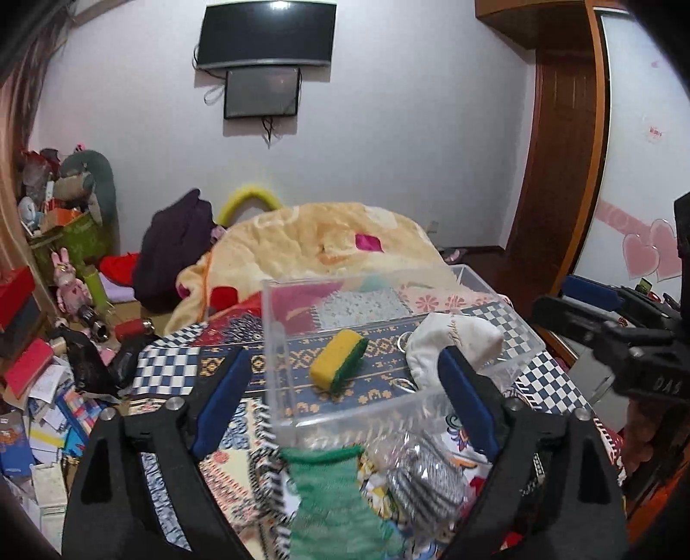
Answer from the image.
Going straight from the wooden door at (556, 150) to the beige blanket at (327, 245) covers 203 cm.
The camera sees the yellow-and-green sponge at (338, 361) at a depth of 23 cm.
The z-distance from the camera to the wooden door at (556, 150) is 140 cm.
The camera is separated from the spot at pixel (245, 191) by 138 cm.
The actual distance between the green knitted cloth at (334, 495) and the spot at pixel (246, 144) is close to 153 cm.
